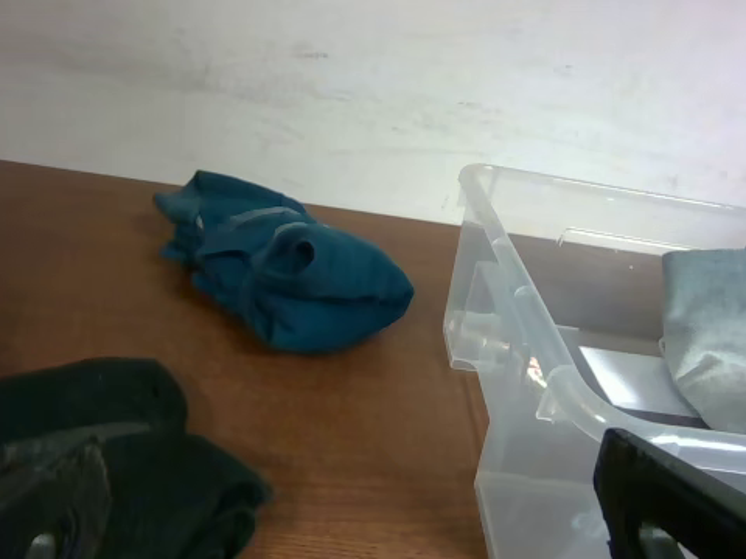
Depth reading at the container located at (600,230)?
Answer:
Approximately 411 millimeters
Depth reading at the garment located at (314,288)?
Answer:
Approximately 360 millimeters
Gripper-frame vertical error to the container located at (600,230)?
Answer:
Down 72 millimeters
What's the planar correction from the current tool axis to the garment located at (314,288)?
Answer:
Left 30 millimeters, down 91 millimeters
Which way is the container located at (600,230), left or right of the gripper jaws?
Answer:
Right
